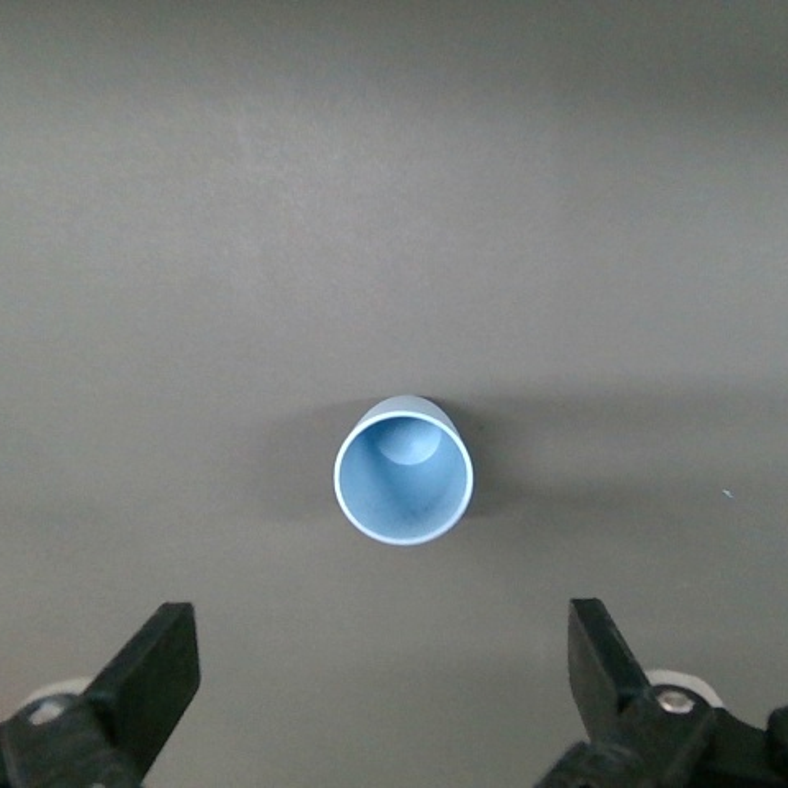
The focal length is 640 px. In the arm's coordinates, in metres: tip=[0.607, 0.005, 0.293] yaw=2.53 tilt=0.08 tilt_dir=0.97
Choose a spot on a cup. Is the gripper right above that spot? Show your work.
Cup: pixel (406, 473)
Going straight down, the gripper lands at: (410, 420)
Error right in the picture: about -0.003 m
Error up in the picture: about -0.035 m
Picture right, in the arm's axes = (cos(yaw), sin(yaw)) = (cos(2.53), sin(2.53)) = (-0.819, 0.574)
Picture up, in the arm's axes = (-sin(yaw), cos(yaw)) = (-0.574, -0.819)
Move = error right * picture right + error up * picture up = -0.003 * (-0.819, 0.574) + (-0.035) * (-0.574, -0.819) = (0.023, 0.027) m
Target = tip + move = (0.607, 0.005) + (0.023, 0.027) = (0.630, 0.032) m
Distance to move = sqrt(0.023^2 + 0.027^2) = 0.035 m
Lined up (within 0.02 m)? 0.035 >= 0.02, so no
